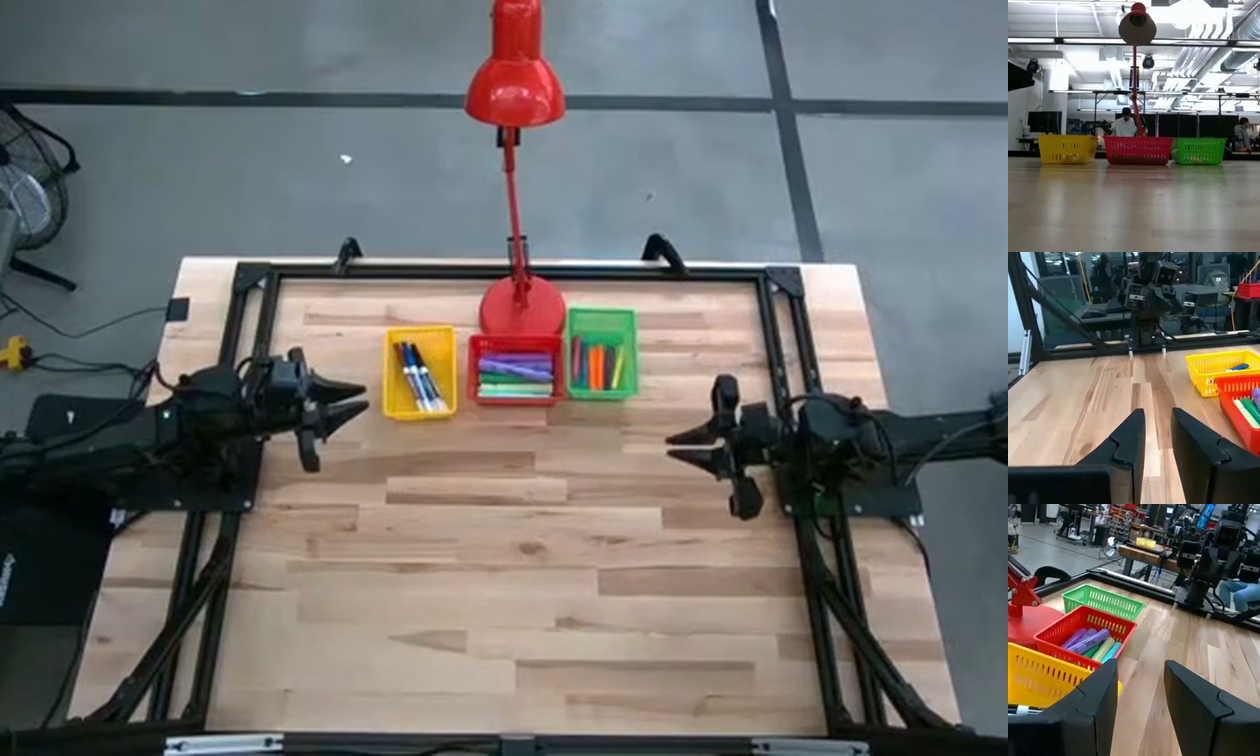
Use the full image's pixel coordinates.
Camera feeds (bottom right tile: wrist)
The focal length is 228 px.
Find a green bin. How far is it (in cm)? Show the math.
Pixel: (1102, 602)
Edge pixels: (1061, 596), (1144, 606)
Apparent span = √((1144 - 1061)² + (606 - 596)²) = 84 px
Physical span ≈ 18.3 cm
Depth = focal length × physical span / apparent span = 228 × 18.3 / 84 = 49.7 cm
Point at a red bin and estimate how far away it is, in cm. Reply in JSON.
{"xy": [1057, 630], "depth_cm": 35.4}
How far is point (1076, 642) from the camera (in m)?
0.38
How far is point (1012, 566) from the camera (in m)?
0.36
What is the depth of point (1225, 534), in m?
0.51
